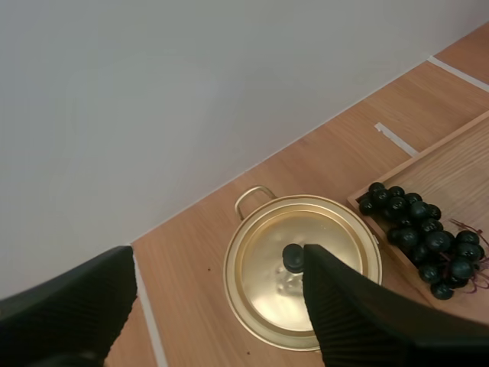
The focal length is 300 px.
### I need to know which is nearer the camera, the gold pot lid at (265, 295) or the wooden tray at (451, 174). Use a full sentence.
Of the gold pot lid at (265, 295) and the wooden tray at (451, 174), nearest the camera position is the gold pot lid.

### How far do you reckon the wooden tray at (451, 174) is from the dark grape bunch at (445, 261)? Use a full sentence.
The Euclidean distance from the wooden tray at (451, 174) to the dark grape bunch at (445, 261) measures 14.4 centimeters.

